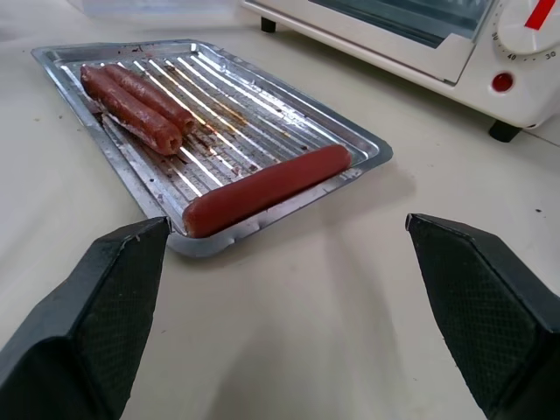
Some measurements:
- Report the depth value at point (231, 265).
- 13.9 cm
- Along the viewing direction, how far away is point (484, 260)?
- 6.8 cm
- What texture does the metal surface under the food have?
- It has raised parallel ridges running across it.
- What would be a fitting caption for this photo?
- A robot gripper approaches a tray of sausages beside a white countertop appliance.
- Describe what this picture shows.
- A ridged metal tray holding three sausages sits on a pale surface near a white appliance with a dial, with two dark gripper fingers in the foreground.
- Point (38, 59) or point (536, 136): which one is farther away from the camera?
- point (536, 136)
- I need to know: is point (365, 187) nearer the camera than point (48, 219) is? Write 1 for yes and 0 for no.
- 0
